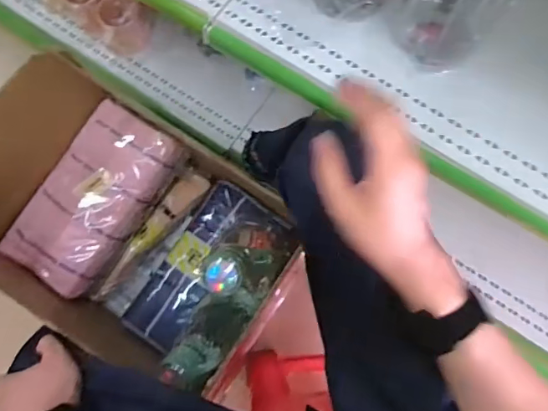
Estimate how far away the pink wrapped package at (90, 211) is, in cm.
90.1
